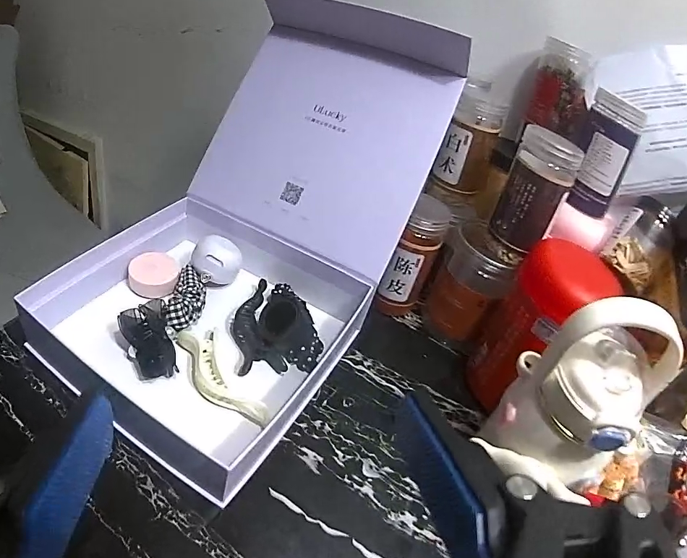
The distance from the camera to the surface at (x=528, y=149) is 13.9 inches.
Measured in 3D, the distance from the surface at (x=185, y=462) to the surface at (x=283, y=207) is 10.0 inches.
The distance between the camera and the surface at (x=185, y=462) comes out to 10.2 inches.
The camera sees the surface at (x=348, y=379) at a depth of 15.4 inches.
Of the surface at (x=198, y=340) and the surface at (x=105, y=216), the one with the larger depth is the surface at (x=105, y=216).
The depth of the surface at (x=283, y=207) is 16.7 inches.
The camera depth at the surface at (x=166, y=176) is 31.0 inches.
